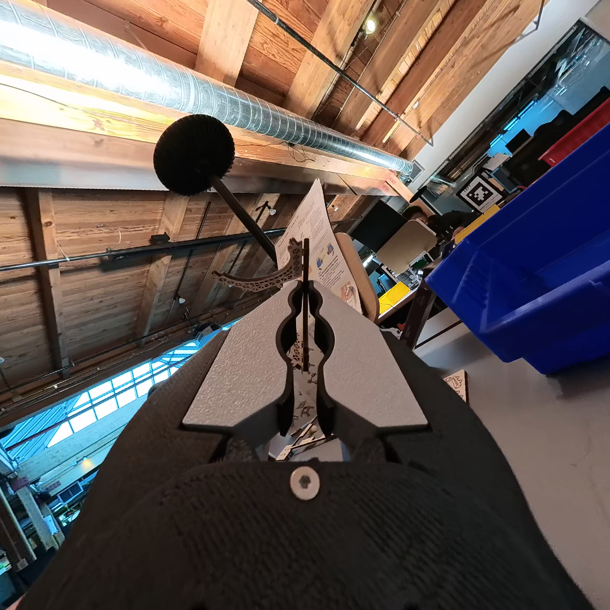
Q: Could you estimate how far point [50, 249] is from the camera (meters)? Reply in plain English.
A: It's 2.48 m away.
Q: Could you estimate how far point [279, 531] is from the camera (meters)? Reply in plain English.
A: It's 0.04 m away.
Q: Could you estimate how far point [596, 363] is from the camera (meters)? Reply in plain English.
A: It's 0.16 m away.
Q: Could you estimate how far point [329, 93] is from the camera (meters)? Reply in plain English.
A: It's 3.59 m away.
